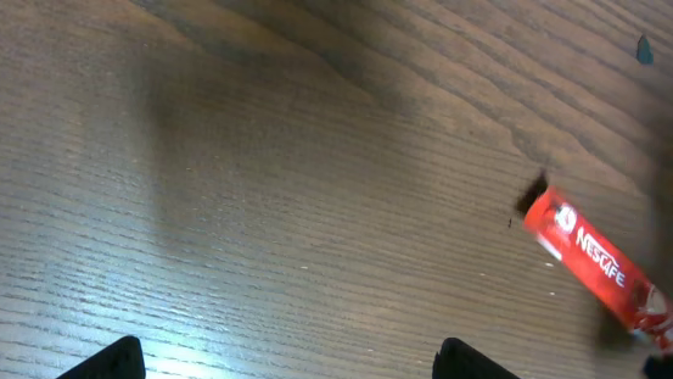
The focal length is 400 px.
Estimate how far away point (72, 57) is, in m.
0.159
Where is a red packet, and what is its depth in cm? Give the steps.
Position in the image: (609, 274)
Endpoints: (586, 286), (620, 251)
Size in pixels = sqrt((620 - 586)**2 + (286 - 251)**2) = 49 px
True size ~ 3.0 cm
Distance = focal length * true size / size in pixels = 400 * 3.0 / 49 = 24.5 cm
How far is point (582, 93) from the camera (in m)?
0.216
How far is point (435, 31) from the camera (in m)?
0.192
